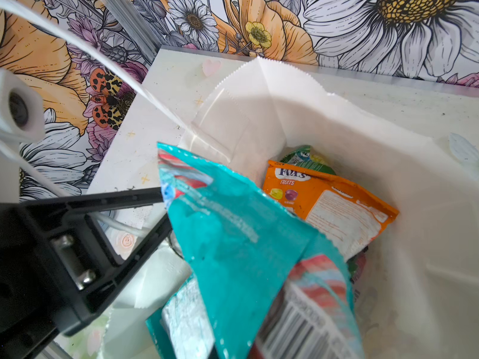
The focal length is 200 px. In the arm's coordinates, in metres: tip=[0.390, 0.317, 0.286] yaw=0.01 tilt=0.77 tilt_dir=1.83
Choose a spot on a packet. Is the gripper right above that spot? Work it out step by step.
Packet: pixel (326, 199)
Spot straight below the gripper: (299, 264)
Error right in the image ≈ 0.039 m
Error up in the image ≈ 0.065 m
Image right, in the arm's axes = (cos(yaw), sin(yaw)) = (cos(0.01), sin(0.01)) = (1.000, 0.010)
Image up, in the arm's axes = (-sin(yaw), cos(yaw)) = (-0.010, 1.000)
Move = error right × image right + error up × image up = 0.039 × (1.000, 0.010) + 0.065 × (-0.010, 1.000) = (0.038, 0.065) m
Target = tip + move = (0.390, 0.317) + (0.038, 0.065) = (0.428, 0.382) m
Length of the move = √(0.038² + 0.065²) = 0.075 m
Lined up (within 0.02 m)? 0.075 ≥ 0.02, so no
